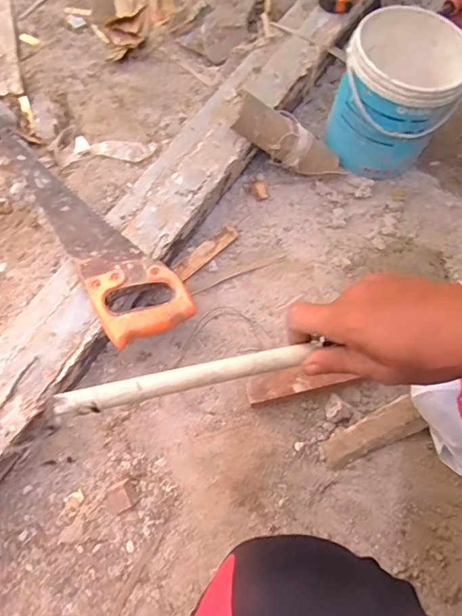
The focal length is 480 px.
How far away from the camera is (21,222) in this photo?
2.612ft

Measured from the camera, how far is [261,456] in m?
0.623

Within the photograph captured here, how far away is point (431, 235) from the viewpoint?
0.734 m

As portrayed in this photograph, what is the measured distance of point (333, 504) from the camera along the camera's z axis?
0.623 metres

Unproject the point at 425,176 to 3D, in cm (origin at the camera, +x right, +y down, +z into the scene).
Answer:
(31.6, -21.4, 76.2)

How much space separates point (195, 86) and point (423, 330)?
0.717 metres

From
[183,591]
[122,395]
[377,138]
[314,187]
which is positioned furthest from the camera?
[314,187]

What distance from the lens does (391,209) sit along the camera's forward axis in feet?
2.502

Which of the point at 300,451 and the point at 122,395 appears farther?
the point at 300,451

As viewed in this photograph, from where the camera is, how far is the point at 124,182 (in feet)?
2.618

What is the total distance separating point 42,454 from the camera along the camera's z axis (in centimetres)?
64.3

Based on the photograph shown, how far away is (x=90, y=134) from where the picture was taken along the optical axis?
82.8cm

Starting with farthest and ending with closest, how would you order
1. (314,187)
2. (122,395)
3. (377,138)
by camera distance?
(314,187), (377,138), (122,395)

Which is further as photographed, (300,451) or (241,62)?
(241,62)

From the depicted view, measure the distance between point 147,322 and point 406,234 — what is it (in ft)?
1.401

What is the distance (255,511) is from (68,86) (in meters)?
0.781

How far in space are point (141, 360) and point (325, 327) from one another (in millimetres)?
390

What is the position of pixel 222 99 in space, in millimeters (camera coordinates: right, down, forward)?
(-14, -340, 769)

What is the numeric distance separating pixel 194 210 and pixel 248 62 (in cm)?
30.9

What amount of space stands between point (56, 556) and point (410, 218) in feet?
2.277

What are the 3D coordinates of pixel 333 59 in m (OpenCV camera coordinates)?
(0.181, -0.437, 0.821)

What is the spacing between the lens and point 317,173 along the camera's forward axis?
0.772 meters

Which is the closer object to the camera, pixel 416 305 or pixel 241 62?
pixel 416 305
